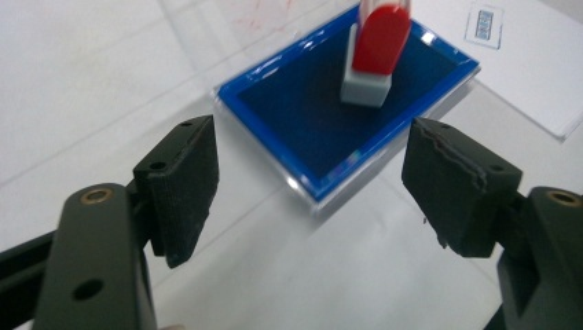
Given 40 centimeters, is the point at 481,28 nearer the camera than that? Reply YES or NO. Answer: YES
What depth does the camera see the point at 279,33 at? Tell me briefly. Answer: 20.7 centimeters.
Which is farther away in this picture, the point at 565,77 or the point at 28,157? Tell me briefly. Answer: Probably the point at 565,77.
